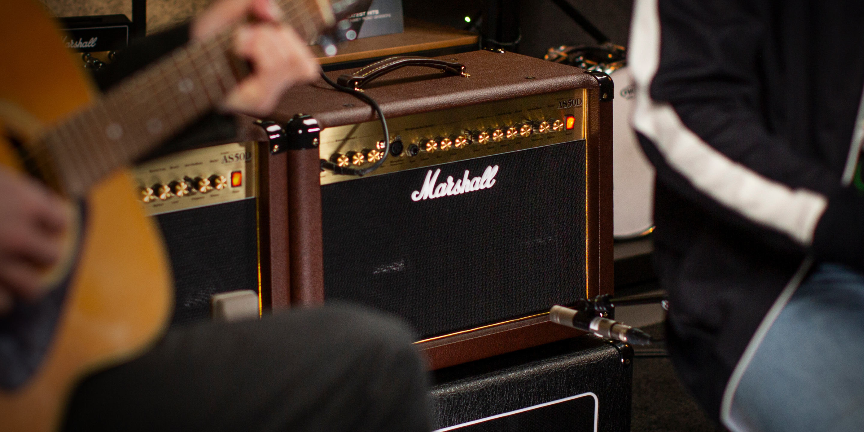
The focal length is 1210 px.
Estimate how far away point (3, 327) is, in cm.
129.2
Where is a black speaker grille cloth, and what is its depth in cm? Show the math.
Location: (461, 239)
Opposite edges: (324, 260), (583, 224)
Apparent size = √((583 − 324)² + (260 − 224)²) = 261 px
True size ≈ 43.1 cm
Depth = focal length × true size ÷ apparent size = 1210 × 43.1 ÷ 261 = 199.8 cm
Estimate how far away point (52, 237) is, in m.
1.316
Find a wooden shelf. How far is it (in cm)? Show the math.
Location: (400, 43)
Opposite edges: (315, 55), (476, 34)
Apparent size = √((476 − 315)² + (55 − 34)²) = 162 px
True size ≈ 30.0 cm
Depth = focal length × true size ÷ apparent size = 1210 × 30.0 ÷ 162 = 224.1 cm
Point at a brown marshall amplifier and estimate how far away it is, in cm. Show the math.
Location: (448, 199)
Opposite edges: (270, 212), (609, 188)
Apparent size = √((609 − 270)² + (212 − 188)²) = 340 px
True size ≈ 55.6 cm
Depth = focal length × true size ÷ apparent size = 1210 × 55.6 ÷ 340 = 197.9 cm
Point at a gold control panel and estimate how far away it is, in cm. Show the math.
Location: (456, 133)
Opposite edges: (321, 156), (586, 110)
Apparent size = √((586 − 321)² + (156 − 110)²) = 269 px
True size ≈ 43.3 cm
Depth = focal length × true size ÷ apparent size = 1210 × 43.3 ÷ 269 = 194.8 cm
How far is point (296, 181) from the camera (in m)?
1.822
